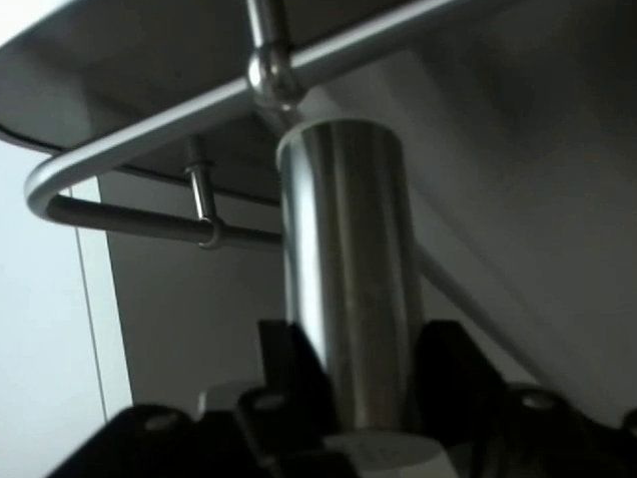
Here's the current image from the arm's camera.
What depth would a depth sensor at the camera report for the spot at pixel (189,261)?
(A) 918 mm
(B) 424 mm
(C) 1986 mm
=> (B) 424 mm
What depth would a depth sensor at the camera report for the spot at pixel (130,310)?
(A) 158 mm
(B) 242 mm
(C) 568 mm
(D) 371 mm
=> (D) 371 mm
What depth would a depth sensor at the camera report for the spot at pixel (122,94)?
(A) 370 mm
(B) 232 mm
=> (B) 232 mm
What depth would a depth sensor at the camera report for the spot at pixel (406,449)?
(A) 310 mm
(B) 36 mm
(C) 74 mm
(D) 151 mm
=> (D) 151 mm
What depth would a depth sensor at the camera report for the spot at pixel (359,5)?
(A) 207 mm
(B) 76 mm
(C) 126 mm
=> (A) 207 mm
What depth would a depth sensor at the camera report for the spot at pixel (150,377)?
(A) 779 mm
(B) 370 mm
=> (B) 370 mm
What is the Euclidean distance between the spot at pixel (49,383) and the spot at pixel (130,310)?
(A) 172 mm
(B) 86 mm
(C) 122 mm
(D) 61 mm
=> (D) 61 mm
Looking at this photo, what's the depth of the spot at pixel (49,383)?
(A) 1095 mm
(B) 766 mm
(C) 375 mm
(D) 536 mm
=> (C) 375 mm
